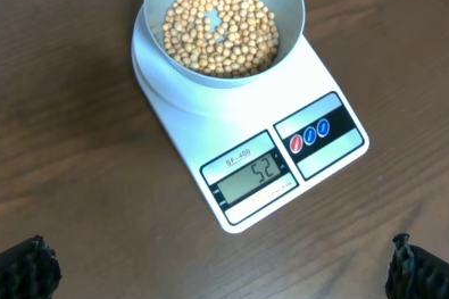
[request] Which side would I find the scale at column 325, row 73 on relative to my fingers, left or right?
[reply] right
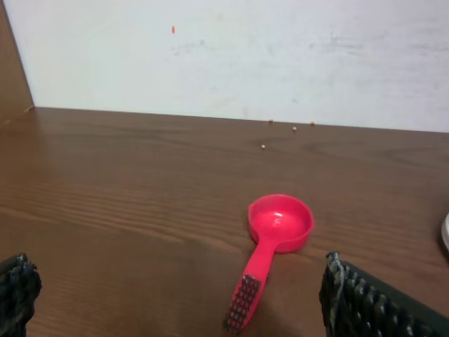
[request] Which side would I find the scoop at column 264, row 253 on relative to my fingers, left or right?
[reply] right
